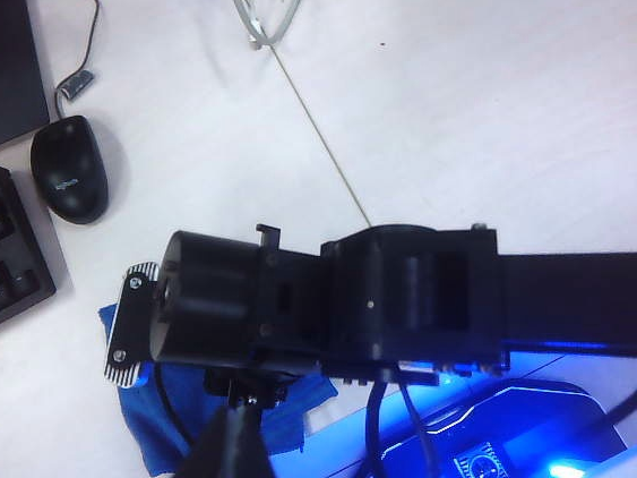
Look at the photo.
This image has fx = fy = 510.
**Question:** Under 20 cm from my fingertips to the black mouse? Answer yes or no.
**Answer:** no

